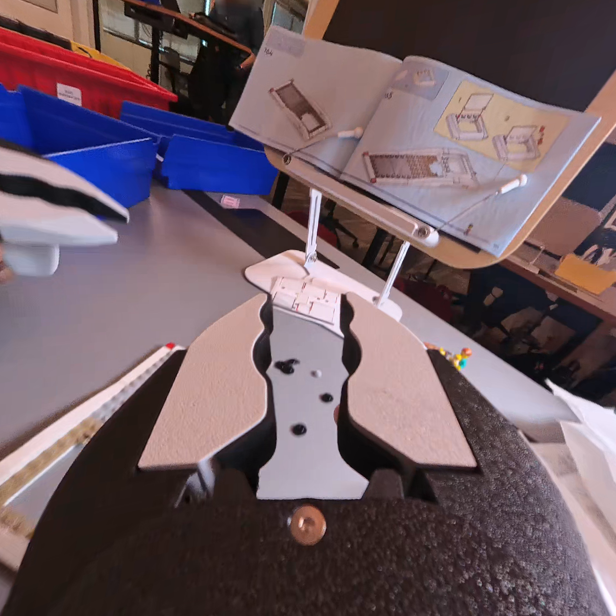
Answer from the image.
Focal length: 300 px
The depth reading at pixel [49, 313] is 10.5in.
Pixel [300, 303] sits 16.0in from the camera.
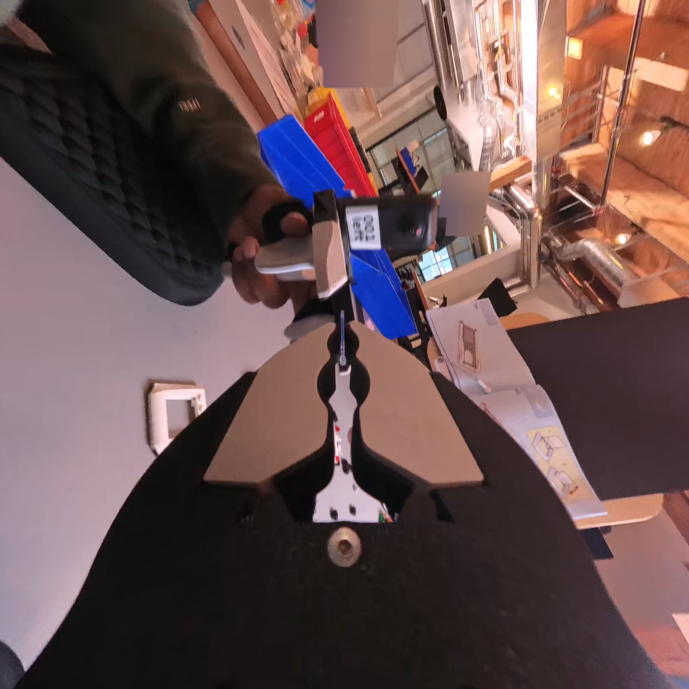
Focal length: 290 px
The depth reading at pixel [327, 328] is 4.7in.
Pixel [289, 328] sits 8.9in from the camera.
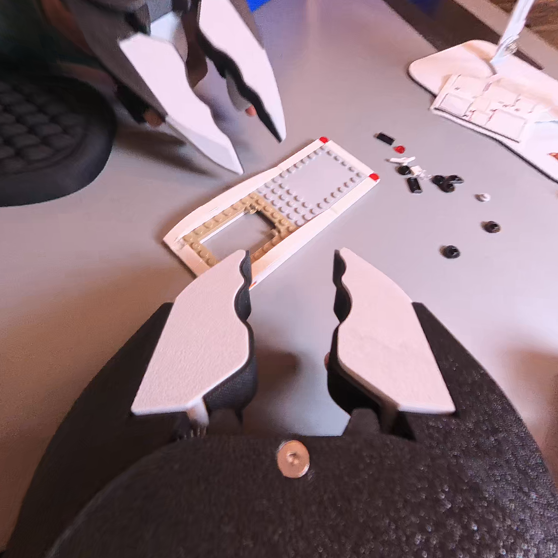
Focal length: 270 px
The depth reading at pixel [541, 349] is 6.6in.
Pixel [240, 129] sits 9.4in from the camera.
